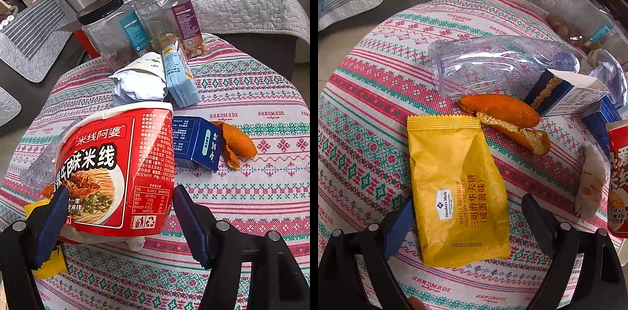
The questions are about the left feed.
Need depth of the red paper noodle cup near (x=119, y=168) from the camera. Answer in m.
Answer:
0.105 m
Is pixel (x=164, y=89) less than 0.14 m away from where the picture was taken?
Answer:
nope
which one closer to camera, pixel (x=48, y=71) or pixel (x=148, y=208)?
Answer:
pixel (x=148, y=208)
At what distance from the camera does pixel (x=51, y=44) appear, in m?
Answer:
0.740 m
At what distance from the camera does pixel (x=164, y=272) appear, in m?
Answer:
0.181 m
